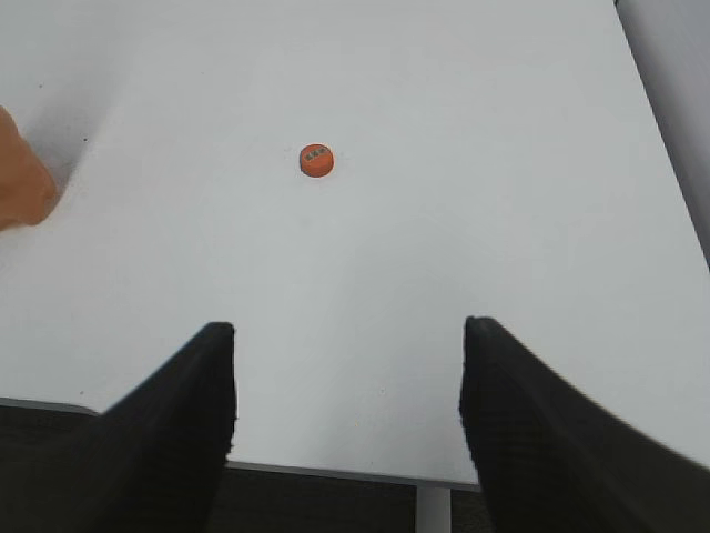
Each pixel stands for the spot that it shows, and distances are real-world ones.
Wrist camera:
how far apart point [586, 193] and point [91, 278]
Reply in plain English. As the crow flies, point [586, 193] to point [91, 278] is 15.9 in.
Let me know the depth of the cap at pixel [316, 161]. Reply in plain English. Relative to the camera, the cap at pixel [316, 161] sits at a depth of 18.1 in.
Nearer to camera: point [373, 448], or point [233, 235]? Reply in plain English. Between point [233, 235] and point [373, 448], the nearer to the camera turns out to be point [373, 448].
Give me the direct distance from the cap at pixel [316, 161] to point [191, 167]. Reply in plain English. The cap at pixel [316, 161] and point [191, 167] are 4.3 in apart.
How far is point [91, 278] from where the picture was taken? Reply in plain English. The photo places point [91, 278] at a depth of 15.8 in.
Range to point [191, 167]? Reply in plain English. Point [191, 167] sits 18.5 in from the camera.
